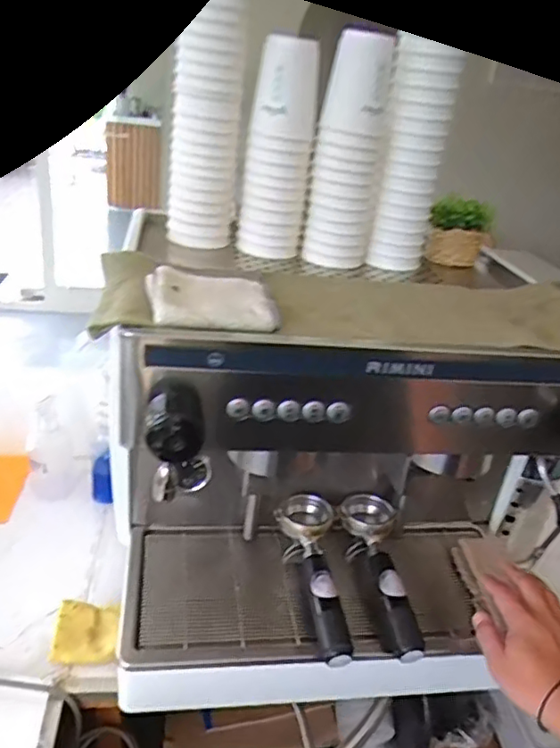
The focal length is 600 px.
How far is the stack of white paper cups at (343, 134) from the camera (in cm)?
78.3
